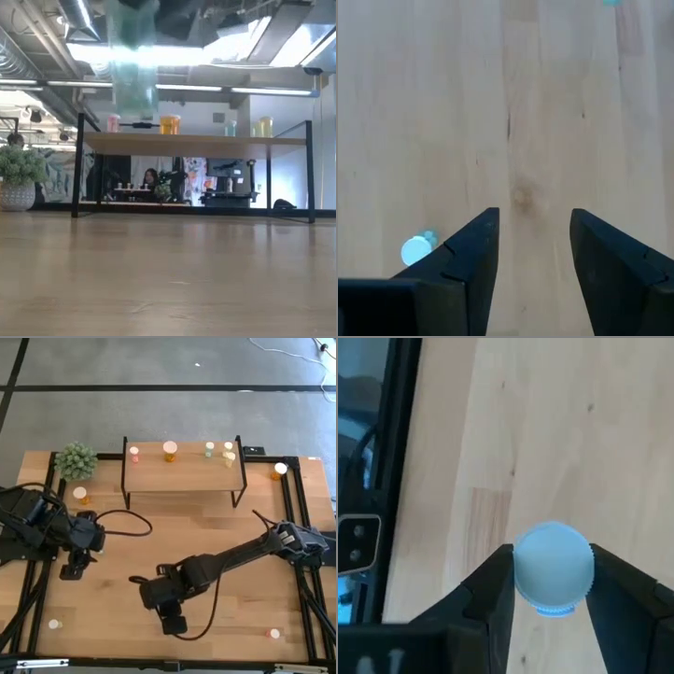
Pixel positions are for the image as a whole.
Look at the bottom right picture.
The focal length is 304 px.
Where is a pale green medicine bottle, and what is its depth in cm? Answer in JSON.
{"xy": [554, 570], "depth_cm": 9.5}
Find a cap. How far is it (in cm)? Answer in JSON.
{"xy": [554, 609], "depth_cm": 9.2}
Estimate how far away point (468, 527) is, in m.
0.24
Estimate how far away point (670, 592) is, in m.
0.07
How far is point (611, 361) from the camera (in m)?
0.22
